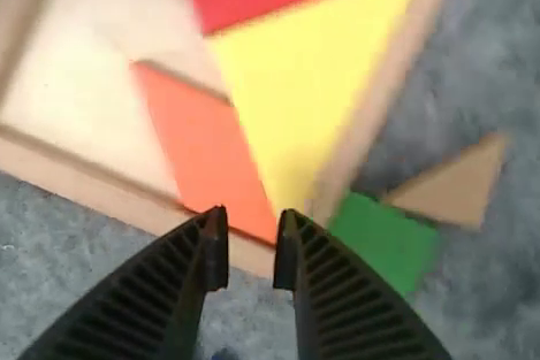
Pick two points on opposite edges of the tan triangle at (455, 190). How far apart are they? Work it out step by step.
Real span ≈ 2.4 cm
Endpoints: (441, 164), (477, 227)
Span in the image = √((477 - 441)² + (227 - 164)²) = 73 px
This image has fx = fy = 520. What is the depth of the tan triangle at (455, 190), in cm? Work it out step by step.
Distance from the camera = focal length × real span / span in the image = 520 × 2.4 / 73 = 17.1 cm
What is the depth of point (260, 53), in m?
0.158
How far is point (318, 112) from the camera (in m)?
0.160
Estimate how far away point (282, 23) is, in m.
0.157
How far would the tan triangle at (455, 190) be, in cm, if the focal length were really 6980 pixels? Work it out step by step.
Distance from the camera = focal length × real span / span in the image = 6980 × 2.4 / 73 = 229.5 cm
